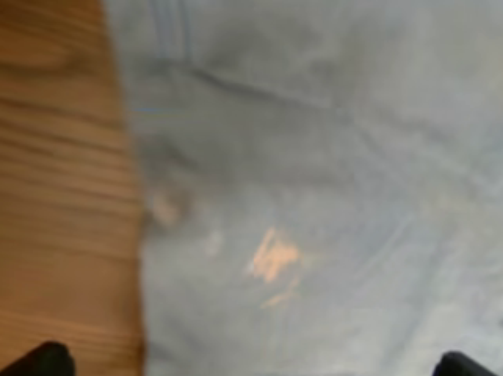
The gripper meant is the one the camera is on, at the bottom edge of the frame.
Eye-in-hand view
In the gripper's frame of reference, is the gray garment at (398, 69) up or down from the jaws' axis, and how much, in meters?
up: 0.035
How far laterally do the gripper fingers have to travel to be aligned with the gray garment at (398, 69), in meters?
right: 0.047
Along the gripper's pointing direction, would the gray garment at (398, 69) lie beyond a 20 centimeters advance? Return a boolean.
False
